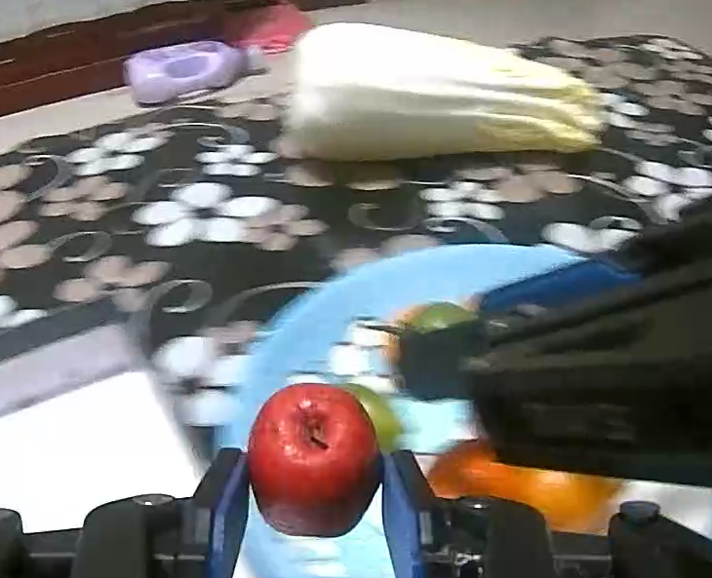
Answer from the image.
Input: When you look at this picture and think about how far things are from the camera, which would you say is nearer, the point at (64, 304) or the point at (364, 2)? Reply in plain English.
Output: Looks like the point at (64, 304).
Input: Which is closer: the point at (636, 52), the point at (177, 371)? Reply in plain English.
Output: Should be the point at (177, 371).
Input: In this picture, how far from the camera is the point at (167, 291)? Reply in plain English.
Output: Around 36.6 centimetres.
